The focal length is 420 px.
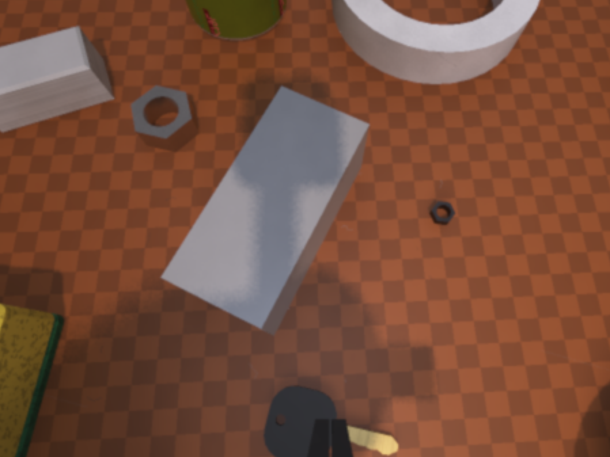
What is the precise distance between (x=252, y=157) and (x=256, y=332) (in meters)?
0.074

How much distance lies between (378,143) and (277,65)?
0.068 metres

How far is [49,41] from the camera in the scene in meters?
0.199

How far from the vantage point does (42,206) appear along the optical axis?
203mm

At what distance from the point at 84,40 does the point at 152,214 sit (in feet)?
0.292

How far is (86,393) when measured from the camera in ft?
0.581

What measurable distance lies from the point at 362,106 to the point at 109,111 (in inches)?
4.98

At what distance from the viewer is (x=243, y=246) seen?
0.152 meters

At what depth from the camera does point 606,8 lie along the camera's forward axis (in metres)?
0.226

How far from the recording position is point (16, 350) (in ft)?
0.524

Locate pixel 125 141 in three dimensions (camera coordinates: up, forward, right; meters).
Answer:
(0.042, 0.211, -0.087)

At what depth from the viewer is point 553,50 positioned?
21.9 cm

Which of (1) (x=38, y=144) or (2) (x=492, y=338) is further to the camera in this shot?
(1) (x=38, y=144)

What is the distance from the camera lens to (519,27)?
195 millimetres

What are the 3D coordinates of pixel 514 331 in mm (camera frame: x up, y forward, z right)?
(-45, 176, 91)

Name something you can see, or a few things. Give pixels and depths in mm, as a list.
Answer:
- nut (446,208): 191 mm
- block (272,210): 156 mm
